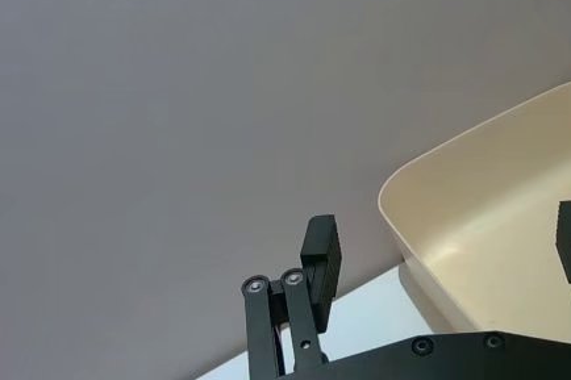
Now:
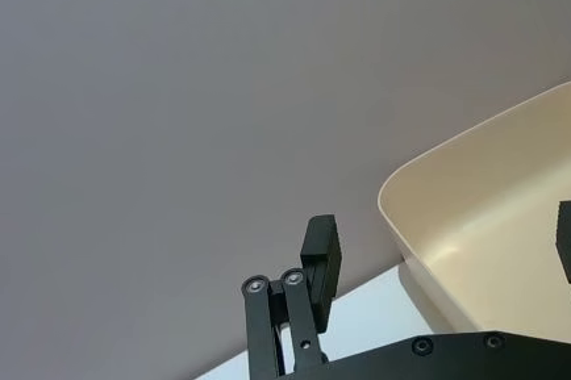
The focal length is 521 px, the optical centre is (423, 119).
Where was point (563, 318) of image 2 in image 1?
[563, 318]
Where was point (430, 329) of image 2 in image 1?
[430, 329]
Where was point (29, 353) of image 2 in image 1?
[29, 352]
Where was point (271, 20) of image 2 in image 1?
[272, 20]
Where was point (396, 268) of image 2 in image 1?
[396, 269]
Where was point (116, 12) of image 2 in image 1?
[117, 11]
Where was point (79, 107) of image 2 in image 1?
[80, 106]
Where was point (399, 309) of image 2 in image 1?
[399, 309]
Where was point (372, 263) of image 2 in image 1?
[373, 263]
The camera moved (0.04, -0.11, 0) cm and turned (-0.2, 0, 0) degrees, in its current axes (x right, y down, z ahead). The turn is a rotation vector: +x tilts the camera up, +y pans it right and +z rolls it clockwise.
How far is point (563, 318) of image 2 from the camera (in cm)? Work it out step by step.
In image 1: (563, 318)
Lens distortion: small
With the camera's turn undone = (563, 318) rotated by (0.2, 0, 0) degrees = (563, 316)
Disparity in y = 316 - 318 = -2 px, too small to triangulate
Depth ~ 33.3 cm
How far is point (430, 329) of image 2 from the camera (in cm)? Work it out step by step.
In image 1: (430, 329)
Lens distortion: small
With the camera's turn undone = (430, 329) rotated by (0.2, 0, 0) degrees = (430, 327)
Disparity in y = 327 - 329 = -2 px, too small to triangulate
Depth ~ 36.8 cm
